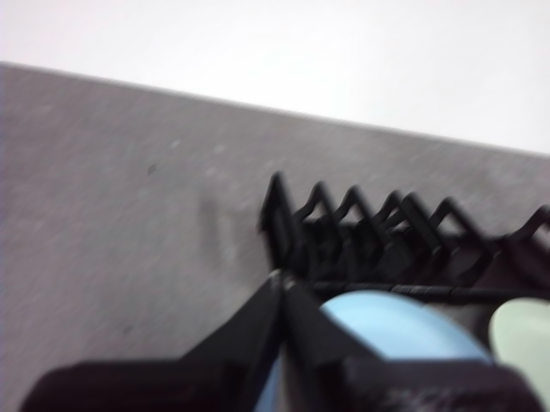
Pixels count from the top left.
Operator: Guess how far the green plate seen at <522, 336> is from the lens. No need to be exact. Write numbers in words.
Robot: Forty-three centimetres.
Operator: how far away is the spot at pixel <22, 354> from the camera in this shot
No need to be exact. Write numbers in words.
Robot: Twenty-eight centimetres.
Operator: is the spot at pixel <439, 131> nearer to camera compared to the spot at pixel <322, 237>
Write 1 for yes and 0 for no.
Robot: 0
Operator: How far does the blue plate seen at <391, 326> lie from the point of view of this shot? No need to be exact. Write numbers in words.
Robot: Thirty-nine centimetres.
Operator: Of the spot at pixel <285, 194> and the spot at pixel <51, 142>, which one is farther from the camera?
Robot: The spot at pixel <51, 142>.
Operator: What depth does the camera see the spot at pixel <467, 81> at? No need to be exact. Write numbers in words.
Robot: Eighty-five centimetres.
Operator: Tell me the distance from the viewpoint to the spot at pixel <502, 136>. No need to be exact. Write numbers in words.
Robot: Ninety-six centimetres.
